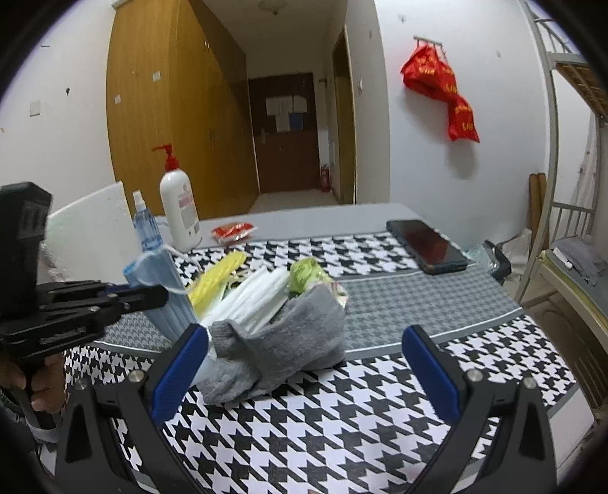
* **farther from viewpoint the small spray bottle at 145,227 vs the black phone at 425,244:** The small spray bottle.
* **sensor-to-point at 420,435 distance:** 109 mm.
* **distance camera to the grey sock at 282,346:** 132 mm.
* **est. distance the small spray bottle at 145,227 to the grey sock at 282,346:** 423 mm.
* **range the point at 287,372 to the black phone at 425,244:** 278 mm.
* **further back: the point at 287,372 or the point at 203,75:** The point at 203,75.
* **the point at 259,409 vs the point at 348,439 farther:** The point at 259,409.
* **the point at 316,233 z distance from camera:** 404 mm.
